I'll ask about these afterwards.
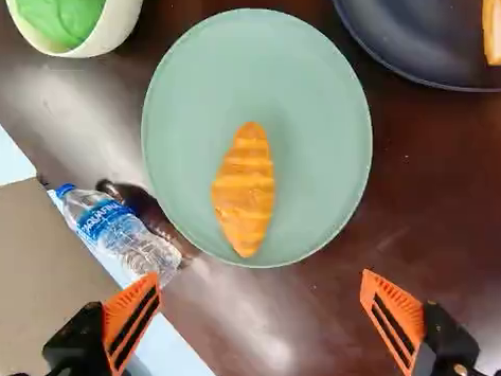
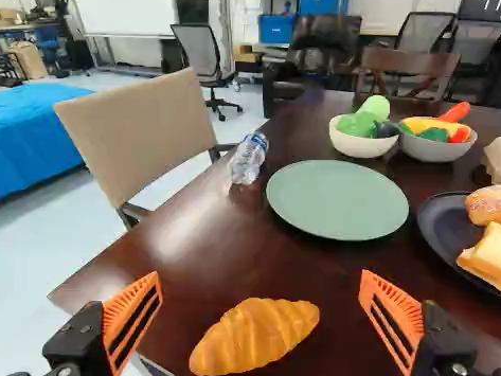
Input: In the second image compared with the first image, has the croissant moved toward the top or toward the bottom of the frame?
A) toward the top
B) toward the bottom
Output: B
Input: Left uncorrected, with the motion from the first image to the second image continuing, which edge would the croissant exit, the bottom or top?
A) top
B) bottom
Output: B
